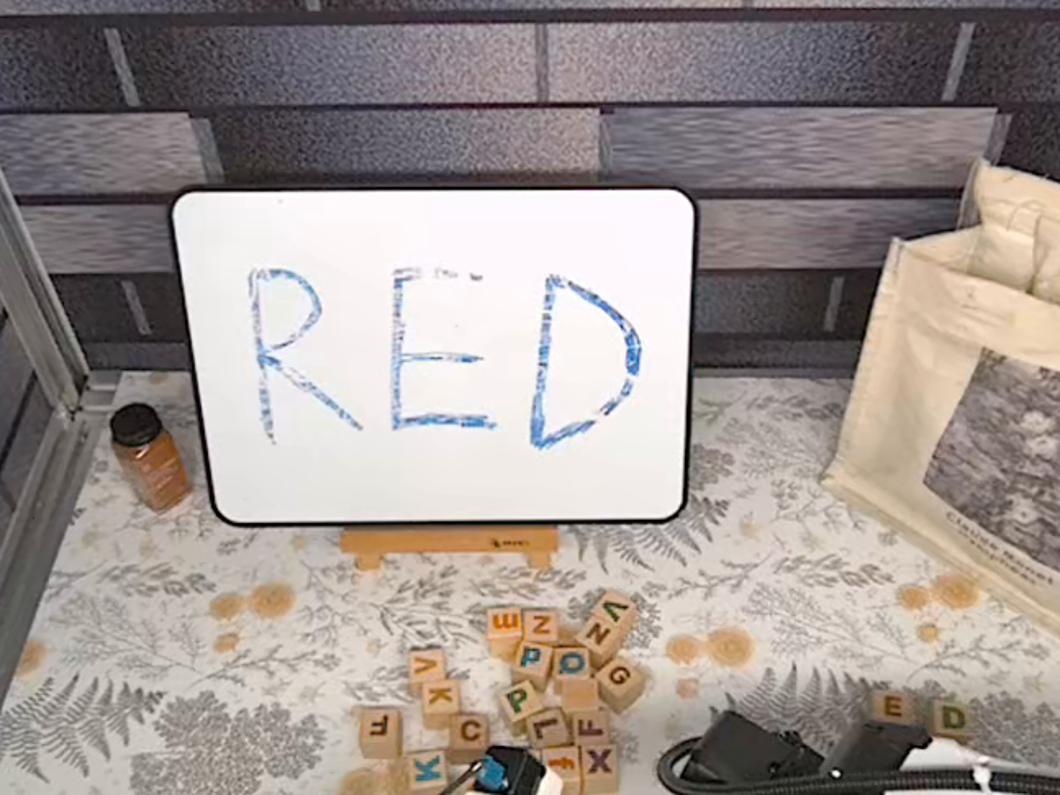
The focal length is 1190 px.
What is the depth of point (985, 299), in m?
0.902
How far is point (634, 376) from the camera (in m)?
0.996
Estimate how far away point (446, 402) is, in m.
0.995
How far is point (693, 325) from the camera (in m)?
0.978
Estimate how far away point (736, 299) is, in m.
1.209
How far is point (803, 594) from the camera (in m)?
1.065
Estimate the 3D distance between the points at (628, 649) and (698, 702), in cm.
7.7
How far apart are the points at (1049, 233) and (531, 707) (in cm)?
57.3
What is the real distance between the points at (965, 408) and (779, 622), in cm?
24.2
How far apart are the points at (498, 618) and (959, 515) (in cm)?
40.8
